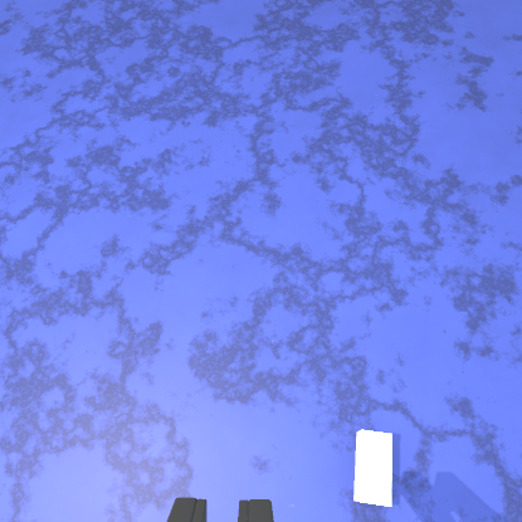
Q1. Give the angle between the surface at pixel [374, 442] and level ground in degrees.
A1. roughly 0°

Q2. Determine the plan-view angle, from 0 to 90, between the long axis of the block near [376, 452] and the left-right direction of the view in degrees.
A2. roughly 83°

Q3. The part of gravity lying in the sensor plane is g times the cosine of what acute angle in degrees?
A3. roughly 62°

